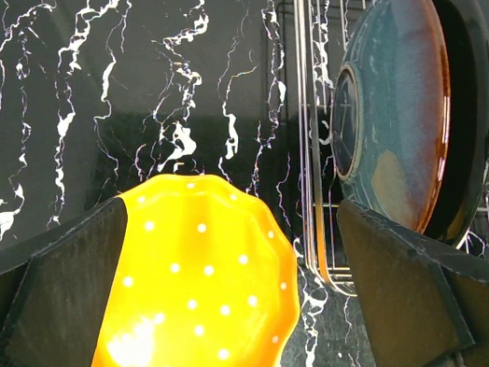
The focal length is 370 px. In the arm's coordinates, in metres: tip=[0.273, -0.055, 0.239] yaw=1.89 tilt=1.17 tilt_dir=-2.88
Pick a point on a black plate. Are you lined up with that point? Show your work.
Black plate: at (458, 10)
Going straight down, the gripper lands at: (207, 242)
Offset right in the image ~ 0.131 m
Offset up in the image ~ 0.121 m
Image right, in the arm's axes = (cos(yaw), sin(yaw)) = (cos(1.89), sin(1.89)) = (-0.314, 0.949)
Image up, in the arm's axes = (-sin(yaw), cos(yaw)) = (-0.949, -0.314)
Move = offset right * image right + offset up * image up = 0.131 * (-0.314, 0.949) + 0.121 * (-0.949, -0.314) = (-0.156, 0.086) m
New position = tip + move = (0.273, -0.055) + (-0.156, 0.086) = (0.117, 0.031) m
Length of the move = sqrt((-0.156)**2 + 0.086**2) = 0.178 m
Lined up (within 0.02 m)? 0.178 >= 0.02, so no
